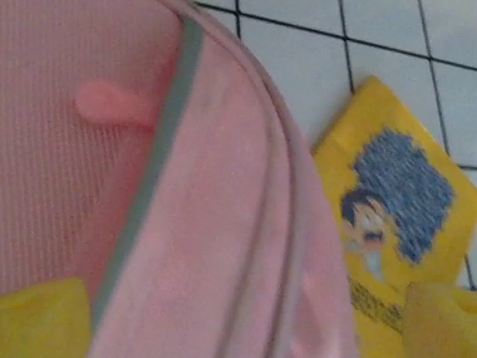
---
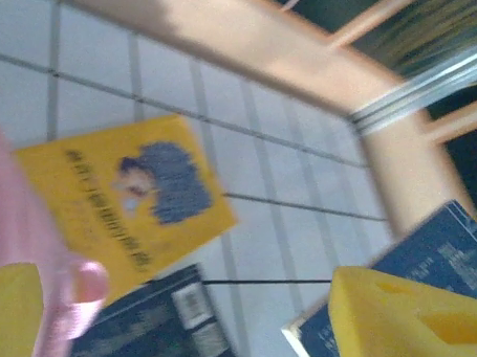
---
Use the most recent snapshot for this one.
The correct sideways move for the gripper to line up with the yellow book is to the left.
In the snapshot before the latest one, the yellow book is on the right.
